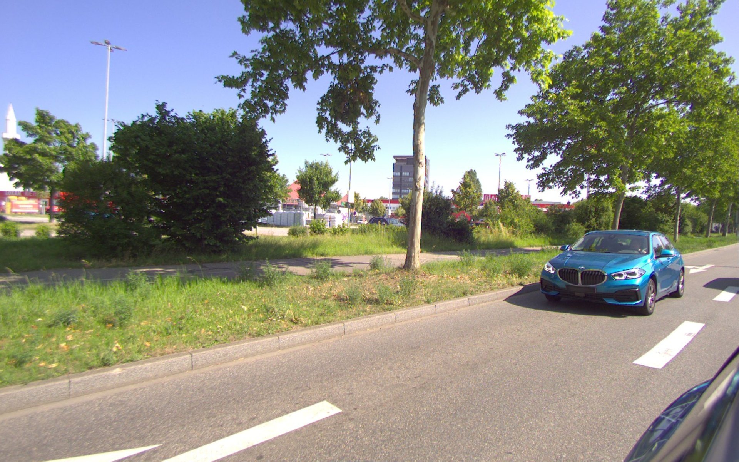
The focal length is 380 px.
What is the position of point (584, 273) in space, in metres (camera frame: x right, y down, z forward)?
(3.93, 0.80, 6.83)

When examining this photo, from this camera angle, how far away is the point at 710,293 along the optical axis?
8555 mm

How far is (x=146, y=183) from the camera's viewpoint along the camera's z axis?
11.5 metres

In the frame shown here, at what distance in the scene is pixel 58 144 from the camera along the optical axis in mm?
28266

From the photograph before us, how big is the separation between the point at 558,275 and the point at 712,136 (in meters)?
28.5

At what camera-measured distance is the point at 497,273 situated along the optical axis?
31.6ft

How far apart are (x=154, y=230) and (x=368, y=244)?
27.2 feet

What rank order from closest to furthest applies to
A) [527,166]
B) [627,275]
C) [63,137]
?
[627,275], [527,166], [63,137]

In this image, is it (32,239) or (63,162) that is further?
(63,162)

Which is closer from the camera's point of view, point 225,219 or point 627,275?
point 627,275

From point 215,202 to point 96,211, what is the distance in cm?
319

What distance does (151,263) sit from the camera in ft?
35.5

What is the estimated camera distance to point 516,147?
18.3m

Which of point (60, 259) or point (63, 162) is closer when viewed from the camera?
point (60, 259)

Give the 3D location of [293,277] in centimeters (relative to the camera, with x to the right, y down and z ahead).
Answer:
(-164, 113, 883)

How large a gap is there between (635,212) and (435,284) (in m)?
42.9

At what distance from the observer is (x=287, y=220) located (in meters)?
43.9

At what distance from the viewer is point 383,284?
23.1 ft

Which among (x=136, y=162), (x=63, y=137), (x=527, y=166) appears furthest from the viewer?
(x=63, y=137)

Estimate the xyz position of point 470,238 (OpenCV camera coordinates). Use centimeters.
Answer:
(631, 71, 2283)

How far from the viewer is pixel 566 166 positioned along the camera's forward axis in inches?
780

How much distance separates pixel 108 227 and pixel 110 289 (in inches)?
214

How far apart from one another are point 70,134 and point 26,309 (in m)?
29.3
